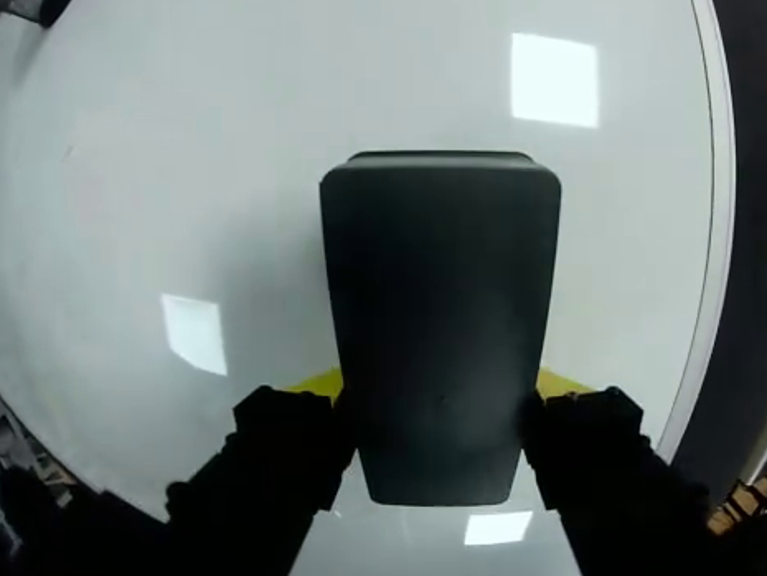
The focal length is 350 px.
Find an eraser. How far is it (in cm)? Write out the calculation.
Location: (441, 339)
Edge pixels: (335, 328), (545, 328)
Apparent size = 545 - 335 = 210 px
Actual size ≈ 4.9 cm
Depth = focal length * actual size / apparent size = 350 * 4.9 / 210 = 8.2 cm
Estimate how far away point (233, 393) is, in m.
0.122
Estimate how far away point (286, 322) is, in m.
0.118
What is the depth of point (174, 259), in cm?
11.5
